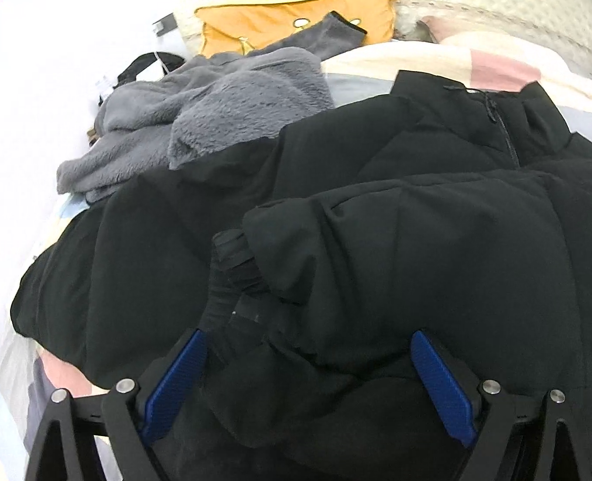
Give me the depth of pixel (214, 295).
0.155 m.

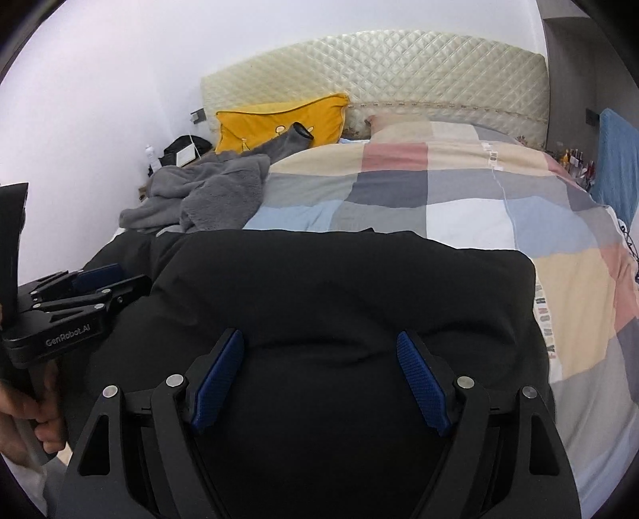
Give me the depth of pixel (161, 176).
0.714 m.

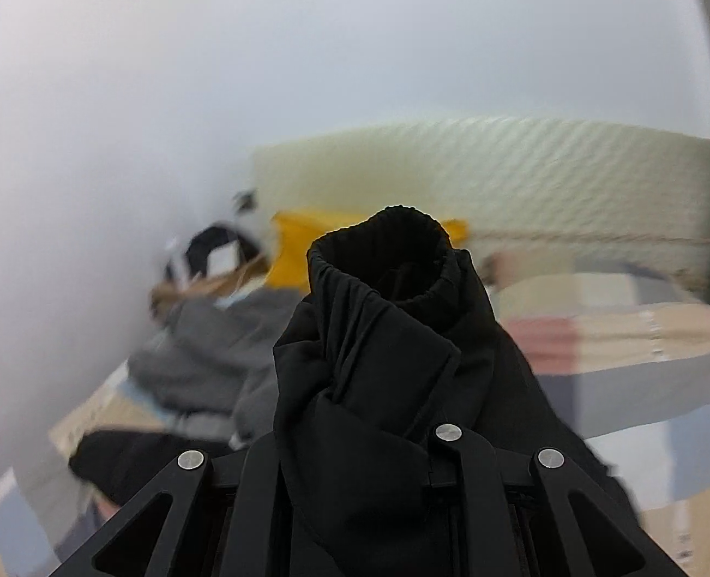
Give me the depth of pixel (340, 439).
0.077 m.

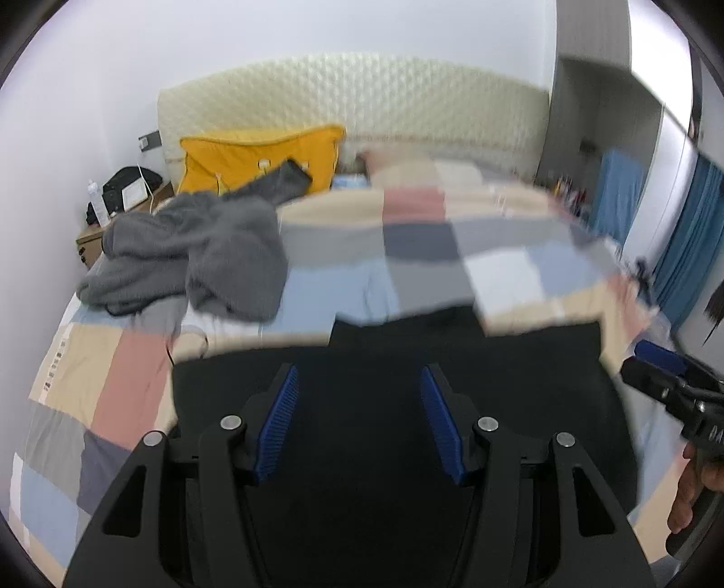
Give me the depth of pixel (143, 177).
0.933 m.

